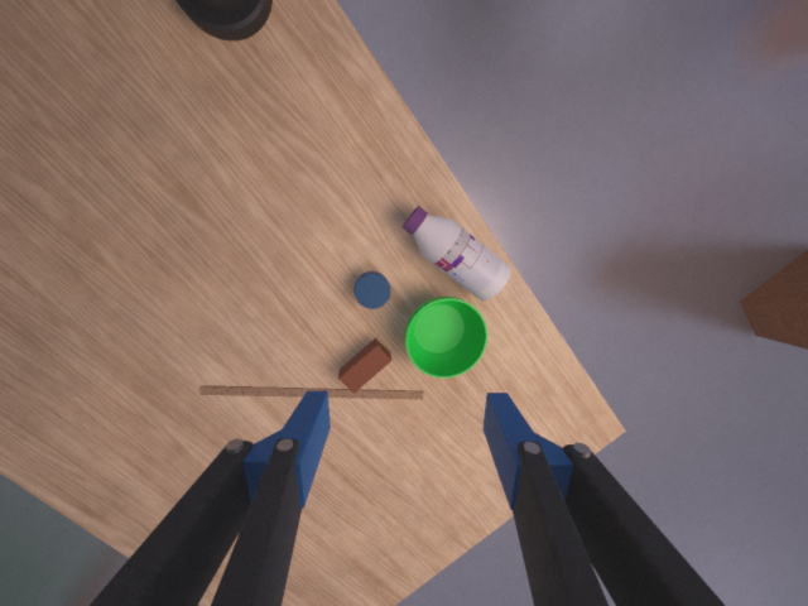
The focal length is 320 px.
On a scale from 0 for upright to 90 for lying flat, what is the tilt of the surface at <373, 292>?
90 deg.
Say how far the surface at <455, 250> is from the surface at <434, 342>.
13 centimetres.
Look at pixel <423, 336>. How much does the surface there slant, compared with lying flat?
1 deg.
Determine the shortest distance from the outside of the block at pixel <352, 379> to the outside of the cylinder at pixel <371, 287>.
4 centimetres.
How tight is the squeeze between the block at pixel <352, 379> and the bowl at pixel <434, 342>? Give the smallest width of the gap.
2 centimetres.
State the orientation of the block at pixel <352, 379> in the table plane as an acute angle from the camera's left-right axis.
41 deg.
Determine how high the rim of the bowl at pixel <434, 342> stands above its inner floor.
4 centimetres.
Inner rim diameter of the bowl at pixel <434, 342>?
9 centimetres.
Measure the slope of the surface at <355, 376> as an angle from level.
1 deg.
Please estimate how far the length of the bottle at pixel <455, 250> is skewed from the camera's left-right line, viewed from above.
37 deg.
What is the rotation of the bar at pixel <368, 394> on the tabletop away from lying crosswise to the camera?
5 deg.
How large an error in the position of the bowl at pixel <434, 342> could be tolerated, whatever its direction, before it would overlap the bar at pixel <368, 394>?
5 centimetres.
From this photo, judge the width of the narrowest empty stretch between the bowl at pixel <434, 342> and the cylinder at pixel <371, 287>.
3 centimetres.
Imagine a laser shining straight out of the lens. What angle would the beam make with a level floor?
75 deg.
